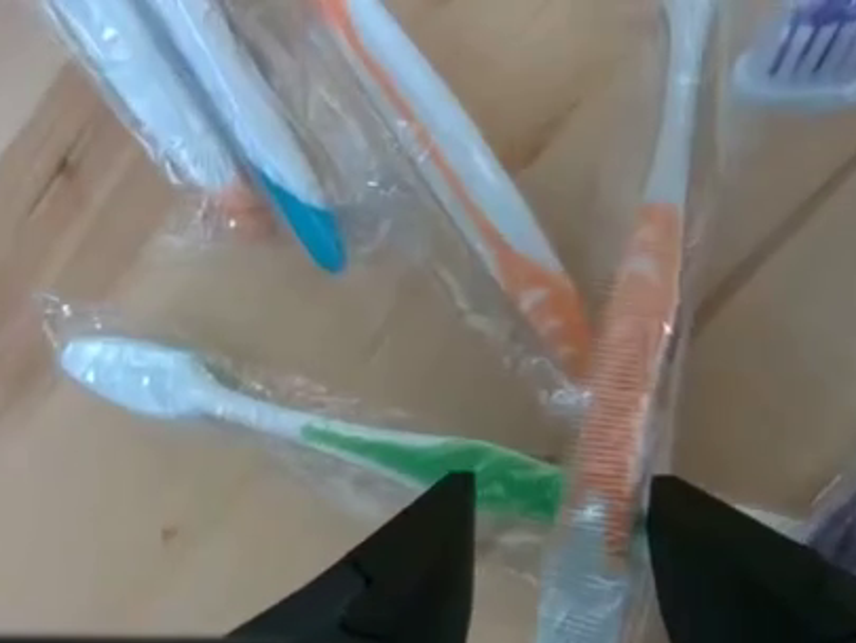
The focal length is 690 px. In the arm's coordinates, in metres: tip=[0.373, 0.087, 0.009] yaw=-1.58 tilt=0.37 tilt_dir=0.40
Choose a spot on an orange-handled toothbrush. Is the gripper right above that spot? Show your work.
Orange-handled toothbrush: pixel (609, 402)
Where the gripper would land: (566, 497)
Gap right in the picture ≈ 0.007 m
Gap up in the picture ≈ 0.015 m
Picture right, in the arm's axes = (cos(yaw), sin(yaw)) = (cos(-1.58), sin(-1.58)) = (-0.009, -1.000)
Picture up, in the arm's axes = (-sin(yaw), cos(yaw)) = (1.000, -0.009)
Move = gap right × picture right + gap up × picture up = 0.007 × (-0.009, -1.000) + 0.015 × (1.000, -0.009) = (0.015, -0.007) m
New position = tip + move = (0.373, 0.087) + (0.015, -0.007) = (0.388, 0.080) m
Length of the move = √(0.015² + (-0.007)²) = 0.017 m
Lined up (within 0.02 m)? 0.017 < 0.02, so yes
